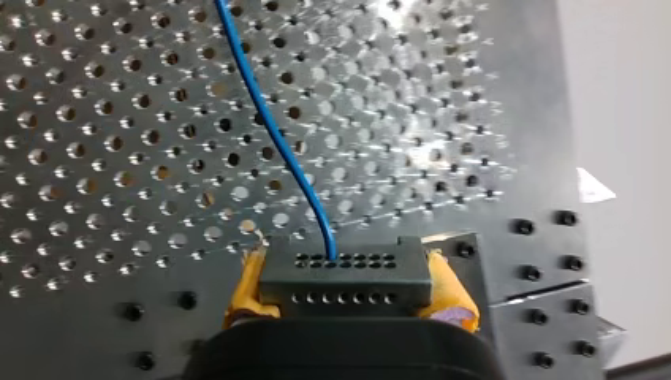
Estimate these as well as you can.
the black connector at pixel (347, 273) vs pixel (426, 235), which is further away pixel (426, 235)
pixel (263, 274) vs pixel (144, 363), which is further away pixel (144, 363)
Distance of pixel (29, 330) from the lens? Answer in millimetres. 267
distance from camera to pixel (125, 265)? Answer in millimetres. 271
Tell me how far into the scene pixel (185, 307) sits, measured from the camera. Answer in millimetres. 277
Distance of pixel (105, 219) from the lens? Answer in millimetres. 266
